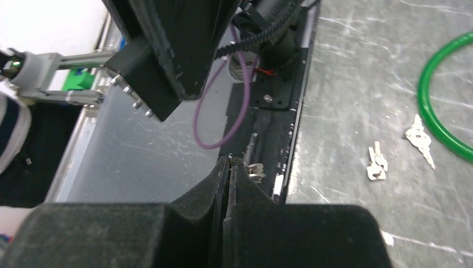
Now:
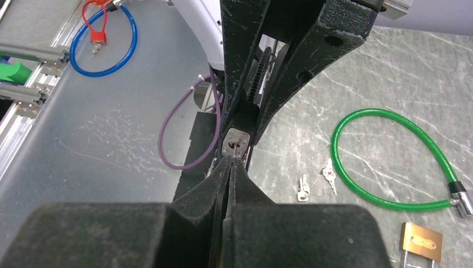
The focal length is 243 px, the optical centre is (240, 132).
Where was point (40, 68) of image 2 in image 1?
[99, 72]
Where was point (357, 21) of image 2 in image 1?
moved
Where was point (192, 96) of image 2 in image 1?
[226, 68]
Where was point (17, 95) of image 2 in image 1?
[82, 98]
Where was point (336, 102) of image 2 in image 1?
[422, 33]
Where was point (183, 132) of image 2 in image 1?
[219, 108]
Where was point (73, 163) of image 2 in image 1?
[123, 155]
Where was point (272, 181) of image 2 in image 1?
[329, 155]
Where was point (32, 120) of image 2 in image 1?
[95, 119]
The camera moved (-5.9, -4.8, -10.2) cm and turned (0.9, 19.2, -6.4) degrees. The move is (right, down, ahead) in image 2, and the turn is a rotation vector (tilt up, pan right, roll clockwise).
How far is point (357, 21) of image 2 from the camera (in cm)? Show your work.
Same point in image 1: it moved, so can't triangulate
Depth by eye ≈ 9.2 cm
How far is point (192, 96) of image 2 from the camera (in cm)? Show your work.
Same point in image 1: (226, 68)
Lens distortion: small
Corrected for the turn = (226, 68) rotated by (-0.9, -19.2, 6.4) degrees = (148, 61)
Shift in x = 148 − 192 = -44 px
Pixels from centre = 148 − 240 = -92 px
Depth = (focal length × move right − pixels from centre × move ahead) ÷ shift = (243 × (-5.9) − (-92) × (-10.2)) ÷ (-44) = (-1433.7 − 938.4) ÷ (-44) = -2372.1 ÷ (-44) = 53.9 cm
